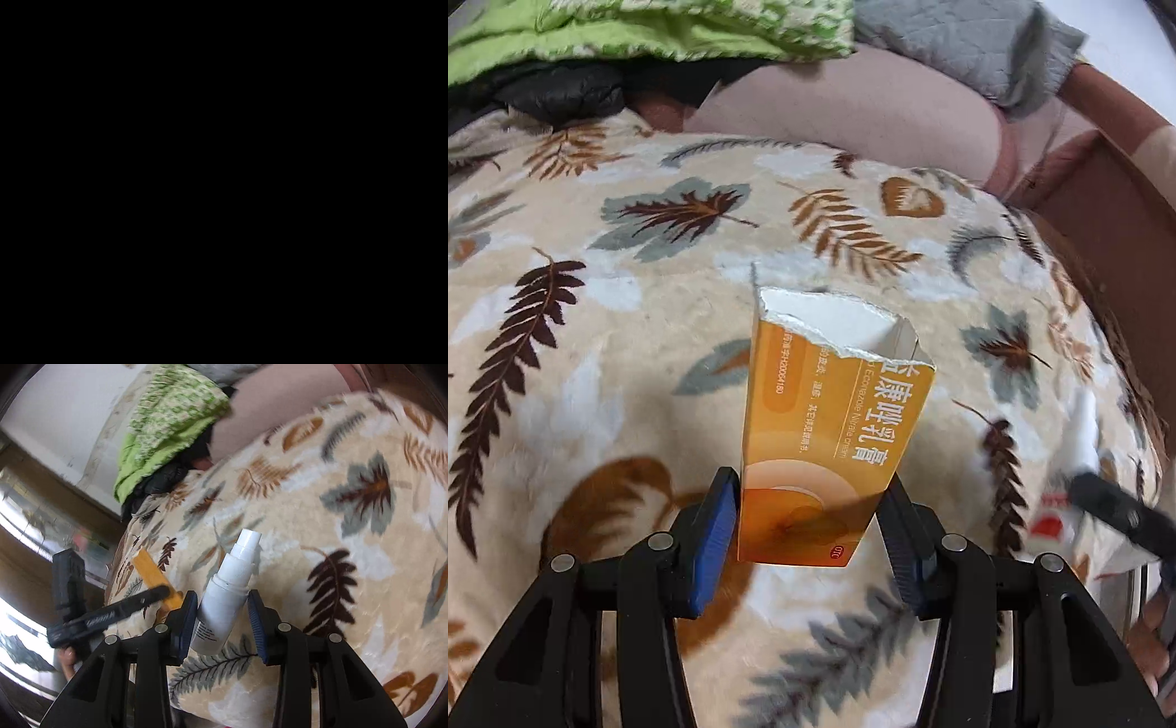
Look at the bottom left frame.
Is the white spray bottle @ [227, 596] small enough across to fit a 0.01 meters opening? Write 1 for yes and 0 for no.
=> 0
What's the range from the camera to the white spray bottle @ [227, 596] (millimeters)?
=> That's 109 millimeters.
